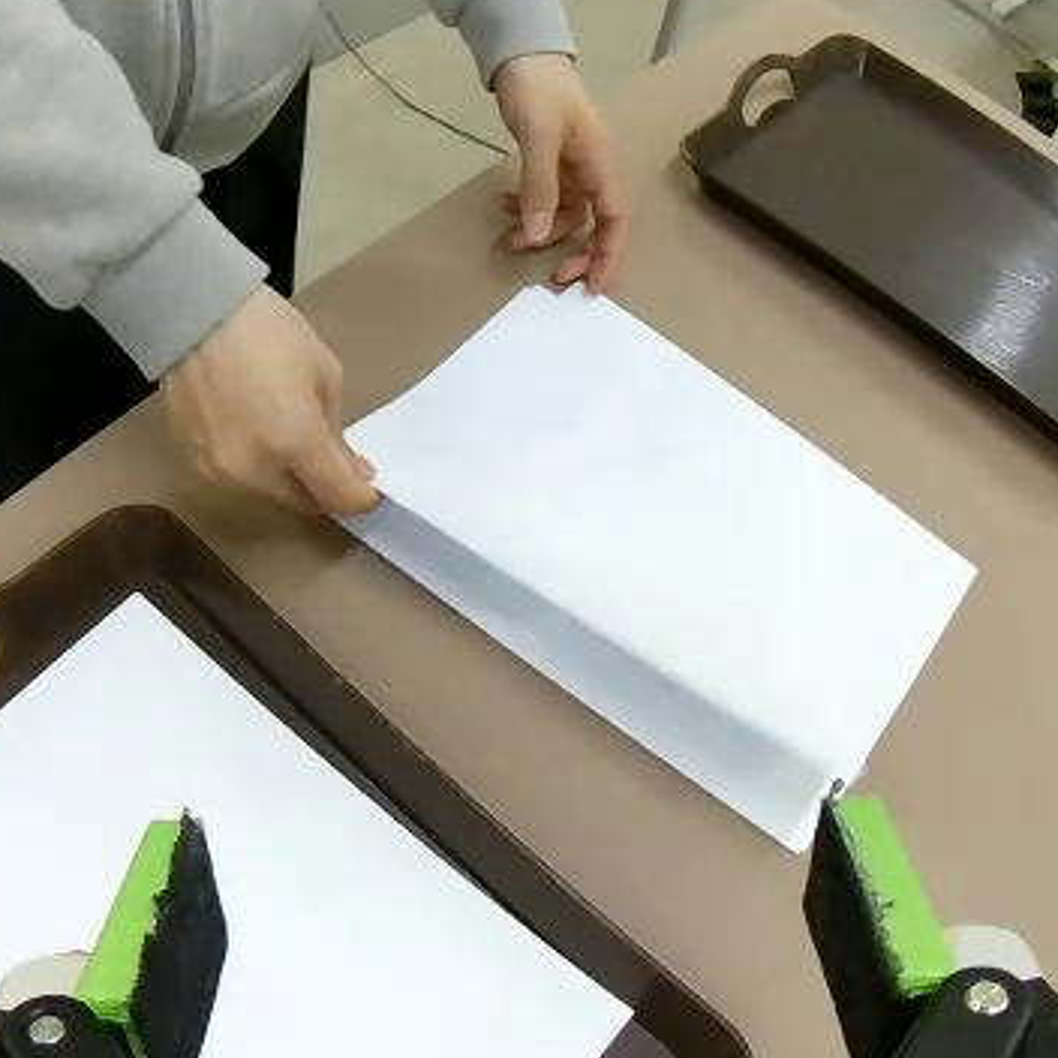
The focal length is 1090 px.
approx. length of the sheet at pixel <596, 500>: 31 cm.
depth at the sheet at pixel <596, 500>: 57 cm.
